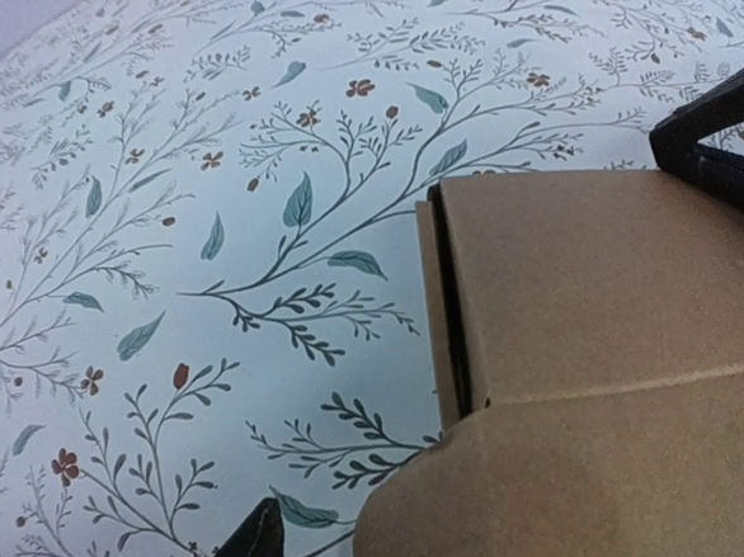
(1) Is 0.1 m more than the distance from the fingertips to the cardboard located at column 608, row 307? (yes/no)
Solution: yes
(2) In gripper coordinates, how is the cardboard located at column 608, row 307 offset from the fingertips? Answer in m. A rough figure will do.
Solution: 0.05 to the right, 0.05 up, 0.01 forward
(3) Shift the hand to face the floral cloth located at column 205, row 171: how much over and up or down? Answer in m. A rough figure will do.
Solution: 0.10 to the left, 0.06 up
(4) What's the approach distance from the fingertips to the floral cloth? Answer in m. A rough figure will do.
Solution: 0.16
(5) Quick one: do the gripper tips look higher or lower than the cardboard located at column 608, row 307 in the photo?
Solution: lower
